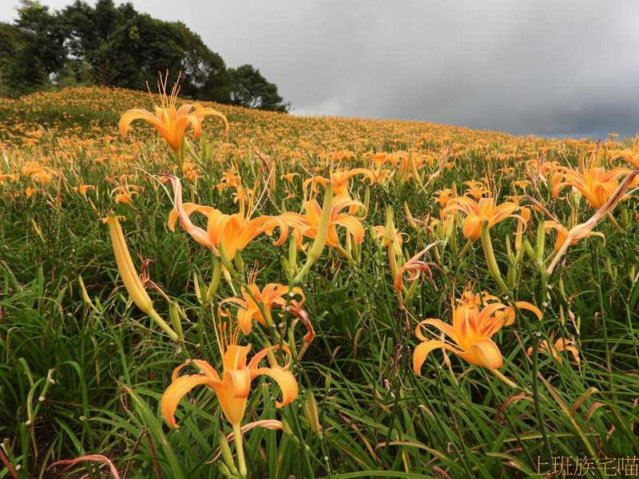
Could you tell me the width of the flower trumpet shape located at (228,380) in mm? A rough figure will do. Say it as you would aloud.
ninety-two millimetres

Guess the length of the daylily bud located at (132,275). (Unit: mm) A rough figure will do. Say it as you would aloud.
one hundred nine millimetres

Determine the distance from the daylily bud located at (132,275) to the flower trumpet shape located at (228,380). (Unit: mm) A rough figure will do. Say it as you would aloud.
one hundred eleven millimetres

